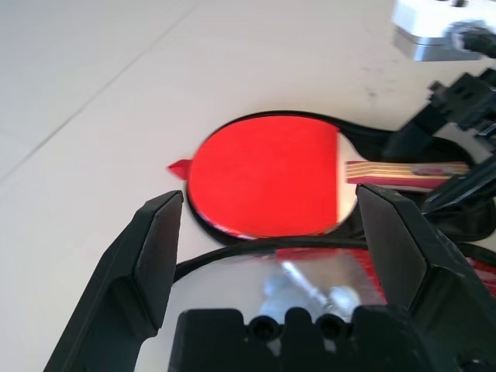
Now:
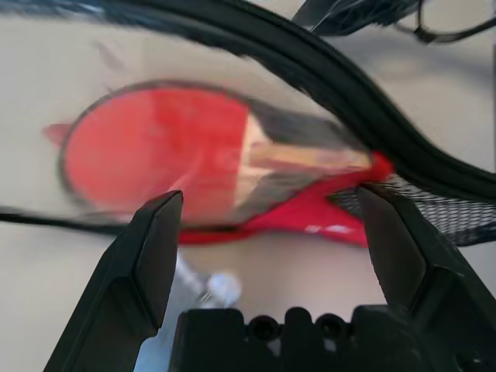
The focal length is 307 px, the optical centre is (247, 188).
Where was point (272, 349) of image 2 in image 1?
on the gripper
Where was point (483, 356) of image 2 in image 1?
on the gripper
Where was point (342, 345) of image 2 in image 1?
on the gripper
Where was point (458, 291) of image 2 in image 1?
on the gripper
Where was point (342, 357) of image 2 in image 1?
on the gripper
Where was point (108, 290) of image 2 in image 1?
on the gripper
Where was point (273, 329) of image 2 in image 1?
on the gripper
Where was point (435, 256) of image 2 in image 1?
on the gripper
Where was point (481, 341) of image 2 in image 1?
on the gripper
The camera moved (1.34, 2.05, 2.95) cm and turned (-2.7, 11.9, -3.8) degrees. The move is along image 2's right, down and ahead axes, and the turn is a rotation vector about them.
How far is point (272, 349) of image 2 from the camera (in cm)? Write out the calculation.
Match in image 1: it moves with the camera, so can't triangulate
Estimated depth ≈ 5.7 cm
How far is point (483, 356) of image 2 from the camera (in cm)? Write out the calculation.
Match in image 1: it moves with the camera, so can't triangulate
Estimated depth ≈ 6.1 cm
